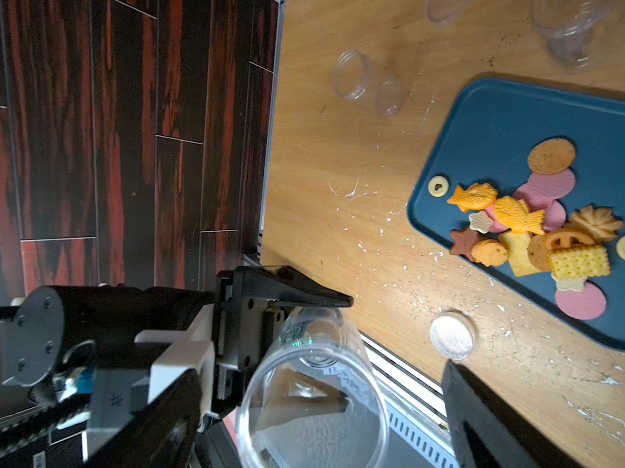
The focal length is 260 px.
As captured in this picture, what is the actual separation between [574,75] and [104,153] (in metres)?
0.81

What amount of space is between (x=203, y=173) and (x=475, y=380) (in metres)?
0.76

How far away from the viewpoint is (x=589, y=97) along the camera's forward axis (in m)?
0.28

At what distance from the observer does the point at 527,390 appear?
0.34m

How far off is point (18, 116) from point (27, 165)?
0.08 meters

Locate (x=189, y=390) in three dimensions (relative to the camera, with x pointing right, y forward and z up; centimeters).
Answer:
(-4.2, 9.1, -5.0)

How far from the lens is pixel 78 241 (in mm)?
592

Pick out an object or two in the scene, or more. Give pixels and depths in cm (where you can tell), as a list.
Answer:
- round clear lid [451, 335]
- wooden table [345, 162]: 54.9 cm
- cookies [535, 226]: 30.6 cm

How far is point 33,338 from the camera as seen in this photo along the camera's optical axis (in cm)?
16.3

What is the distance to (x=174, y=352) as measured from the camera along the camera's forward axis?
13.1cm

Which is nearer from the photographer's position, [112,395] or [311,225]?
[112,395]

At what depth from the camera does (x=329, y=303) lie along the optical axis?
19.1 centimetres

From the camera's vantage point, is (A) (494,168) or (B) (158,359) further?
(A) (494,168)

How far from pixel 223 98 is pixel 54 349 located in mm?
690

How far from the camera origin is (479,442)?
7.9cm

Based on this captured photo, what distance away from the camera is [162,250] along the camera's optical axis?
708 millimetres

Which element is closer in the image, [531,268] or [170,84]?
[531,268]

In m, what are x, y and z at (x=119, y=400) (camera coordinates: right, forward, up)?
(-0.086, 0.120, -0.070)
